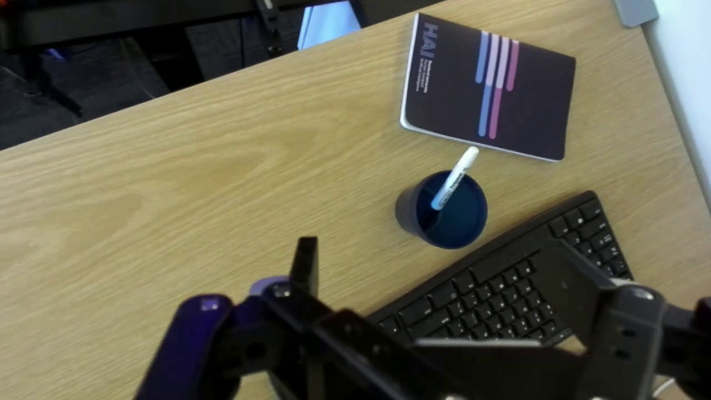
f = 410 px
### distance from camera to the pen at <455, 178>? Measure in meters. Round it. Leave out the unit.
0.37

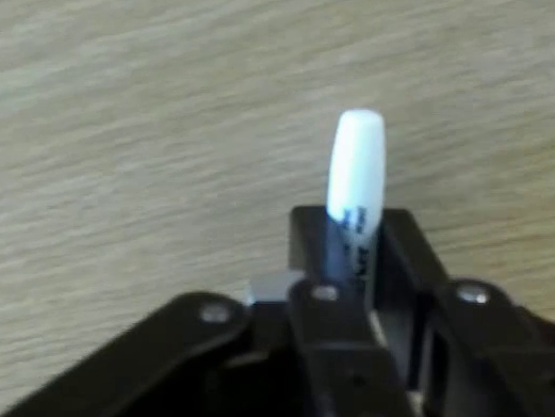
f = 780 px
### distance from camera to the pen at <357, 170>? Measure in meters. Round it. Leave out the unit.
0.16

